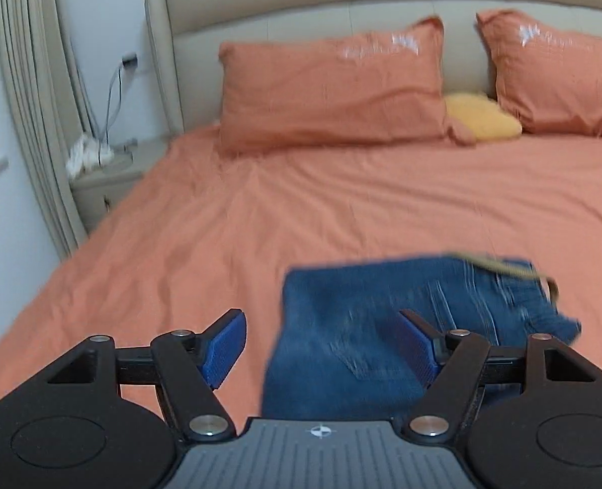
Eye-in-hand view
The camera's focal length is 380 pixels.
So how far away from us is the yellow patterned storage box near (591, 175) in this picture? yellow patterned storage box not found
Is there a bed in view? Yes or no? yes
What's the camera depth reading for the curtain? approximately 113.0cm
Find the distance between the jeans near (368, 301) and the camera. approximately 41.2cm
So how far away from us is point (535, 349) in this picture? approximately 8.0cm
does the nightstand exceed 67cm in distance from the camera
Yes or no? yes
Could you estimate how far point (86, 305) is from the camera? approximately 52.3cm
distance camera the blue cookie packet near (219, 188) not in this picture
